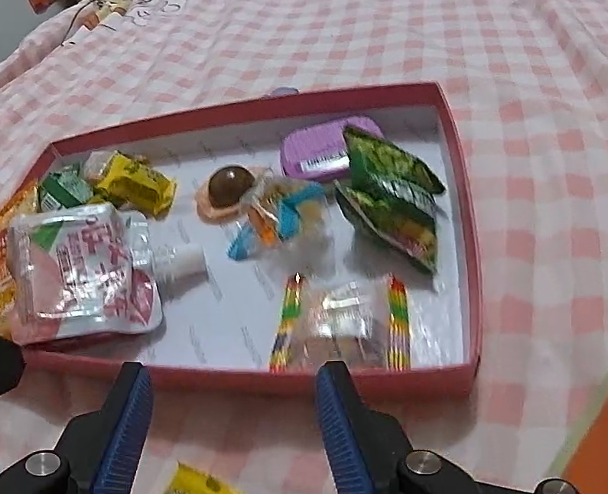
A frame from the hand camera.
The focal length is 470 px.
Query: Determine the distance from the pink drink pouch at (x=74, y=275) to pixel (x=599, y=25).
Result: roughly 47.8 centimetres
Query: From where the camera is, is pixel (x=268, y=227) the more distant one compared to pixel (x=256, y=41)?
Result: Nope.
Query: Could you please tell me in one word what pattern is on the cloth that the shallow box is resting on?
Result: Checked
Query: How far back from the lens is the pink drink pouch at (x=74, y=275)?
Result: Roughly 20.2 centimetres.
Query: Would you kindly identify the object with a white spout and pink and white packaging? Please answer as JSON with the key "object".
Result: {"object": "drink pouch"}
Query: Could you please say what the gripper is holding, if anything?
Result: Nothing, it's empty
